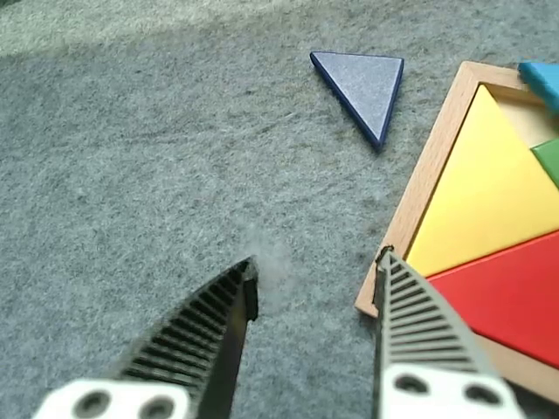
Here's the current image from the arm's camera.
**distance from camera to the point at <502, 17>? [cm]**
approx. 18.9 centimetres

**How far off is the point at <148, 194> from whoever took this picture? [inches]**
approx. 8.3 inches

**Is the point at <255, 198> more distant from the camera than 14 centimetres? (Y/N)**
Y

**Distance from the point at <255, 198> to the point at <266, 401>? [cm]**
approx. 8.8 centimetres

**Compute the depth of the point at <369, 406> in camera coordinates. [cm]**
approx. 14.6 centimetres

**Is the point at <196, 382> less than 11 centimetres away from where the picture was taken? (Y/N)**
Y

